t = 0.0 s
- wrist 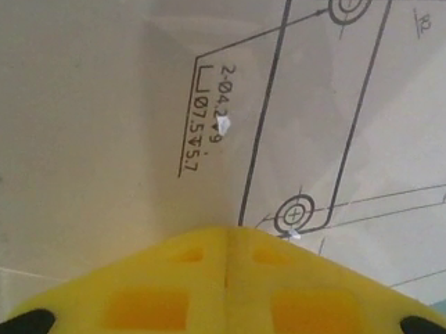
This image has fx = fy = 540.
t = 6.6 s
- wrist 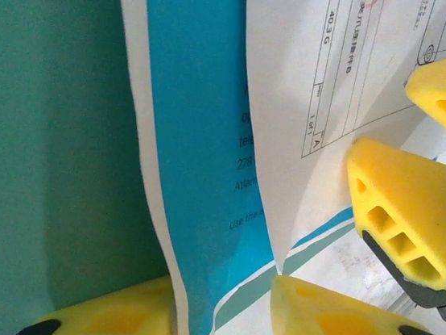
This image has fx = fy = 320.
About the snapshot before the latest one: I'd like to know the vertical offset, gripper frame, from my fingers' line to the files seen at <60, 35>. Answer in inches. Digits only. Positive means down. -2
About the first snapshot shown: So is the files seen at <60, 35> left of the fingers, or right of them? left
